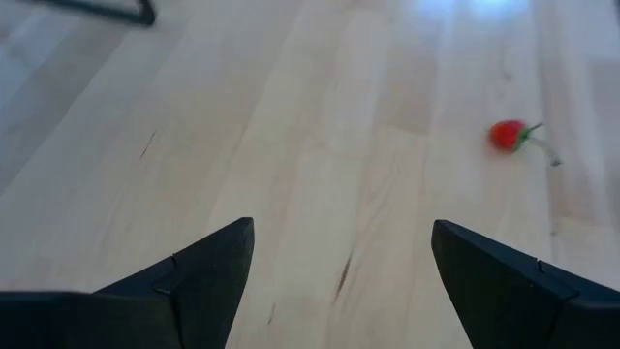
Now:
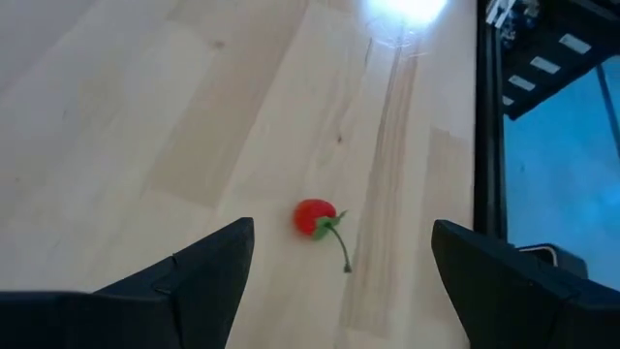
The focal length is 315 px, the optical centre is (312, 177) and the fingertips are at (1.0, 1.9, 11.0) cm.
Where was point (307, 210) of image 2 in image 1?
[503, 129]
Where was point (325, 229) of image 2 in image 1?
[522, 140]
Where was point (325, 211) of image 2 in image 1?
[522, 125]
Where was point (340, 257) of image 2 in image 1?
[543, 159]
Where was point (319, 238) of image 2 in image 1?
[517, 149]
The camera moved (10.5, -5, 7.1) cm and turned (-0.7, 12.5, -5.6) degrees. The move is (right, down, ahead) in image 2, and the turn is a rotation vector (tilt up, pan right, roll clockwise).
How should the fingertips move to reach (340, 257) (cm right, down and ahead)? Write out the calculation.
In image 1: (543, 159)
Lens distortion: small
Corrected for the turn = (543, 159) rotated by (0.7, -12.5, 5.6) degrees = (451, 174)
Disparity in x = 451 - 340 = 111 px
Pixels from centre = 451 - 312 = 139 px
Depth = (focal length * move right - pixels from centre * move ahead) / disparity = (315 * 10.5 - 139 * 7.1) / 111 = (3307.5 - 986.9) / 111 = 2320.6 / 111 = 20.9 cm
Right of the camera = (x - centre x) * depth / focal length = (340 - 312) * 20.9 / 315 = 1.9 cm
Down from the camera = (y - centre y) * depth / focal length = (257 - 177) * 20.9 / 315 = 5.3 cm
From the fingertips = (right, down, depth) - fingertips = (1.9, 5.3, 20.9) - (1.0, 1.9, 11.0) = (0.9, 3.4, 9.9) cm
Between the fingers? no
